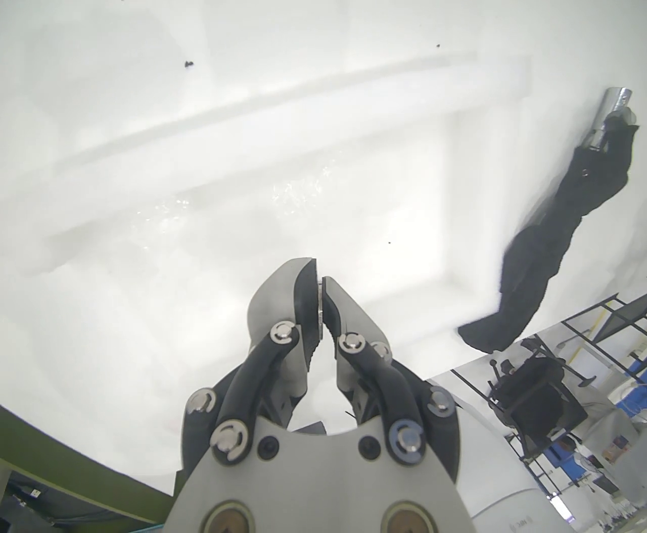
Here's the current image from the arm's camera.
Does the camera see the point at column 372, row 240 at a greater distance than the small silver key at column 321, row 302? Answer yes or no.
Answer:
Yes
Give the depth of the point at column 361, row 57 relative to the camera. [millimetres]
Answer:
123mm
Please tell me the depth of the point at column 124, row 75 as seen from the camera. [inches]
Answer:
4.0in
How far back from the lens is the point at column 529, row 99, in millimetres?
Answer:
158mm
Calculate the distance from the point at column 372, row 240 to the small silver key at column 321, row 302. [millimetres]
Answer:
86mm
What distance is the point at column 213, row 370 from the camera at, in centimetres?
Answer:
21.2cm
